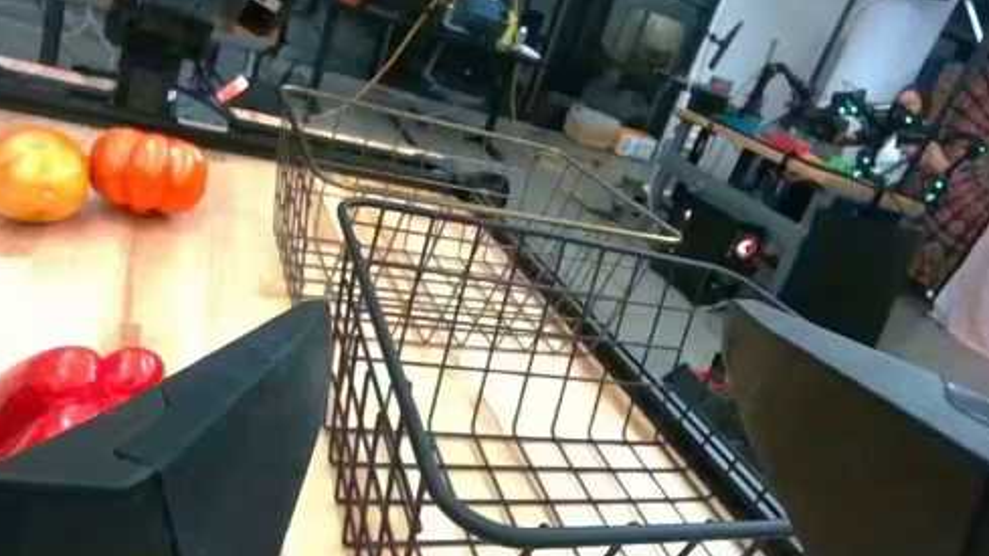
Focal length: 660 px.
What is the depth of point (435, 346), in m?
0.473
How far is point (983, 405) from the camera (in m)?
0.070
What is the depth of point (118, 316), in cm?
38.8
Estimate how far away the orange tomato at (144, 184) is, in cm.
48.9
